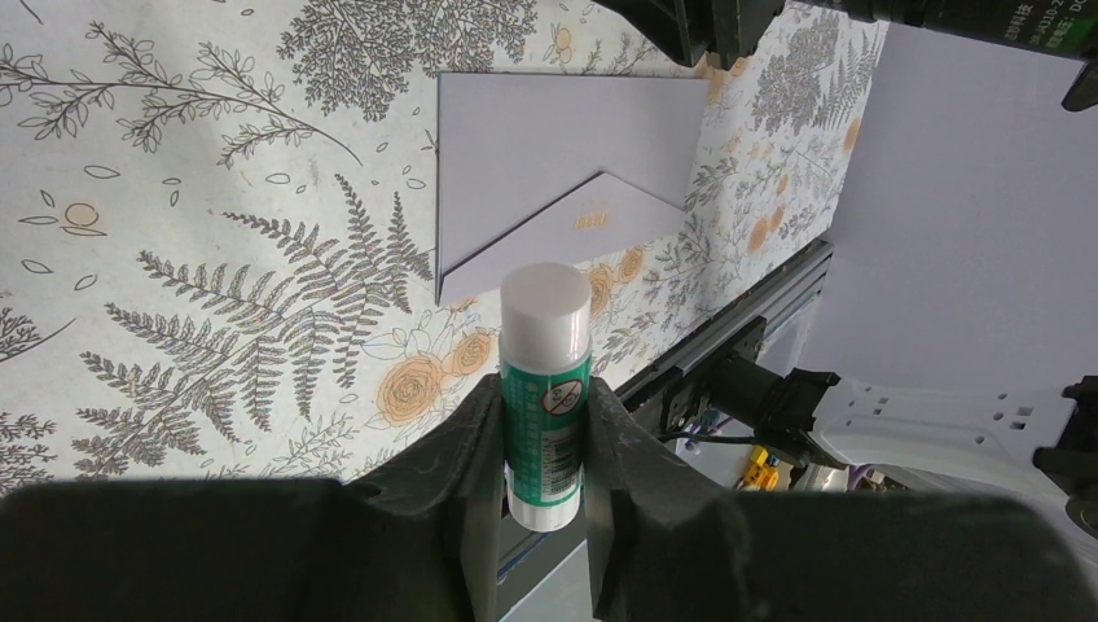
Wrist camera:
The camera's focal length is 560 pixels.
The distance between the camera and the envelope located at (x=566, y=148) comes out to 304 mm.
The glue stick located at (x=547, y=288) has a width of 18 mm.
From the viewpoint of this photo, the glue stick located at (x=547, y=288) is 109 mm away.
